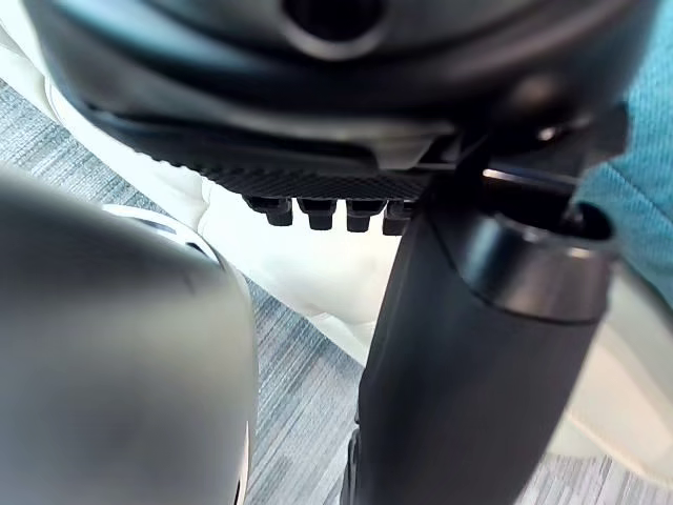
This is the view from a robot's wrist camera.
Of point 87,465 and the cushion @ 641,200, the one nearer the lens is point 87,465.
From the lens, point 276,437 is about 26in away.
The camera sees point 178,139 at a depth of 2in.
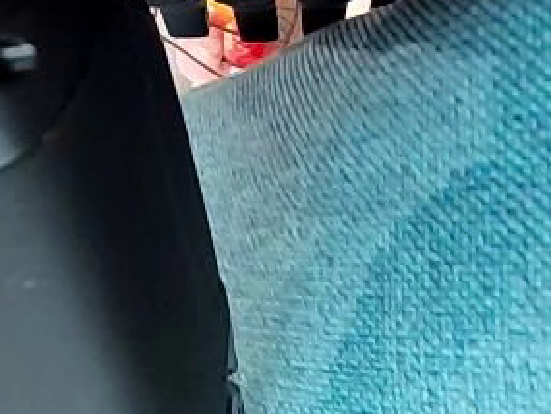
Of point 310,331 and point 488,78, the one nearer the lens is point 488,78.
From the lens, point 234,399 is about 3in away.
The camera sees point 515,219 at a depth of 3in.
